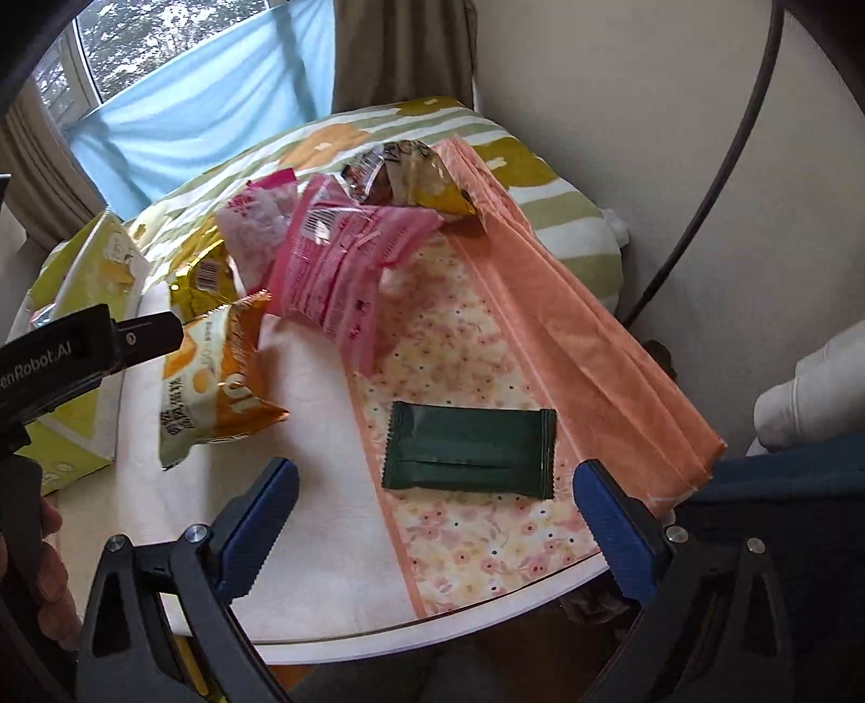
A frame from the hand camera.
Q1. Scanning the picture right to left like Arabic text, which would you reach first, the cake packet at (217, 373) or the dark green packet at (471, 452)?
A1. The dark green packet.

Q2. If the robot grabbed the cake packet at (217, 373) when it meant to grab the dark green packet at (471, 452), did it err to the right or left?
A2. Left.

